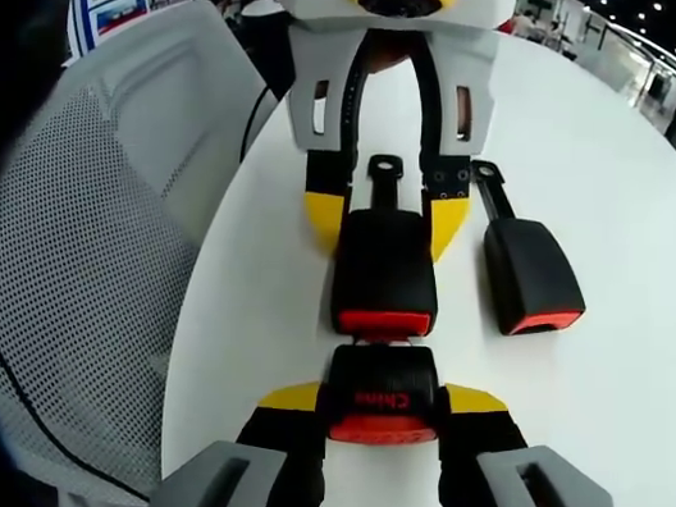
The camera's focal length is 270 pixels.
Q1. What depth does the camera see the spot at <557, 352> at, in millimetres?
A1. 122 millimetres

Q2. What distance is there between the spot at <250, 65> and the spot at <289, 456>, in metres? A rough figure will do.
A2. 0.39 metres

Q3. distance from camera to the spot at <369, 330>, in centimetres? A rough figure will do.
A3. 13 centimetres

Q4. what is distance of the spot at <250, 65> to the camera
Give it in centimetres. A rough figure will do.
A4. 28 centimetres

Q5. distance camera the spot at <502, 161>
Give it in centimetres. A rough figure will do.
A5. 22 centimetres

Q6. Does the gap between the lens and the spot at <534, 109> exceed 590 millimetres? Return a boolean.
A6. false

